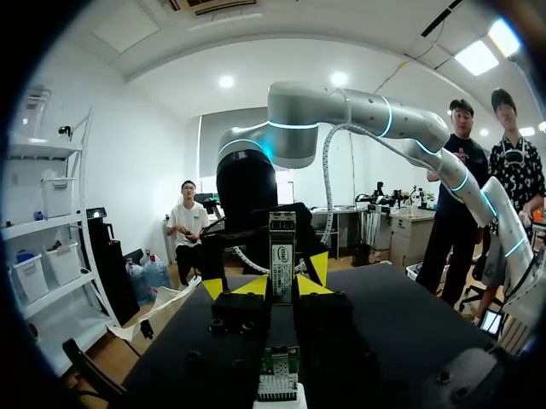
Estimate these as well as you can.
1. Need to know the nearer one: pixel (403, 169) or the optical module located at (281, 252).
optical module located at (281, 252)
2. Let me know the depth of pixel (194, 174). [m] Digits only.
2.94
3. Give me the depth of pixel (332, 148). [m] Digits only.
2.79
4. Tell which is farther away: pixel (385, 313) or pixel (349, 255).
pixel (349, 255)
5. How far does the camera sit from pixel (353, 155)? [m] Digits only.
2.77
